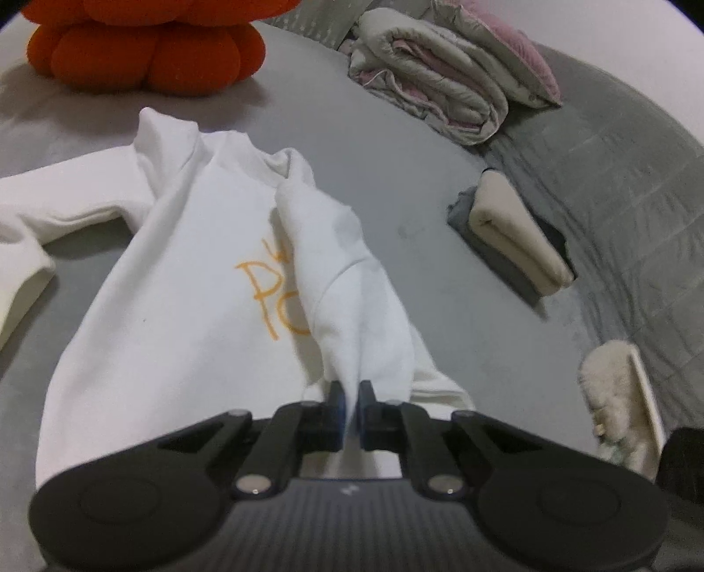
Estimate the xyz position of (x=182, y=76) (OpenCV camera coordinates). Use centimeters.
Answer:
(-18.7, -26.6, 26.6)

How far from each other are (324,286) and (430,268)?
0.199 metres

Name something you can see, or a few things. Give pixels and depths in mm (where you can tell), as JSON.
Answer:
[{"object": "rolled grey-and-pink quilt", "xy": [449, 70], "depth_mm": 727}, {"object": "orange lobed plush cushion", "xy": [145, 49]}]

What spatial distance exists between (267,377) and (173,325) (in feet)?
0.191

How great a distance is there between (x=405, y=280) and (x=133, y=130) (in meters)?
0.297

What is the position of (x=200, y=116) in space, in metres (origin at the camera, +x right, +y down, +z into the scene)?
(-0.162, -0.214, 0.288)

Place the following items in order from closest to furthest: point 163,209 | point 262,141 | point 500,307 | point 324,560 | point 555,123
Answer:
point 324,560 → point 163,209 → point 262,141 → point 500,307 → point 555,123

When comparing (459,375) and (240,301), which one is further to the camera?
(459,375)

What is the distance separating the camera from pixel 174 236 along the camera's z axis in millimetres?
182

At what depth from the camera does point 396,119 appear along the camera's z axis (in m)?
0.694

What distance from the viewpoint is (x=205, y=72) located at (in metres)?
0.282

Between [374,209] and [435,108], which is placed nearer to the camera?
[374,209]

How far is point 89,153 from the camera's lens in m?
0.183

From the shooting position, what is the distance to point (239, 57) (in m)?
0.311

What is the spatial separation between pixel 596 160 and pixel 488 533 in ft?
3.442

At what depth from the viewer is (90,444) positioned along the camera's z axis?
10.2 cm

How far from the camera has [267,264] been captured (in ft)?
0.690

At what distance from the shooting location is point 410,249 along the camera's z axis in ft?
1.131
